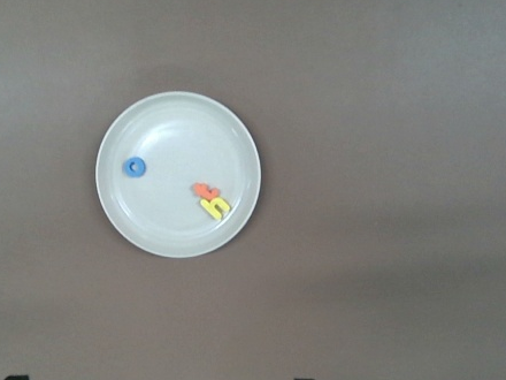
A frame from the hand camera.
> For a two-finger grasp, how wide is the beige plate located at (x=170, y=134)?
0.198 m
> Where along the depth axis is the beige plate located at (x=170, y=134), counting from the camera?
0.543 m
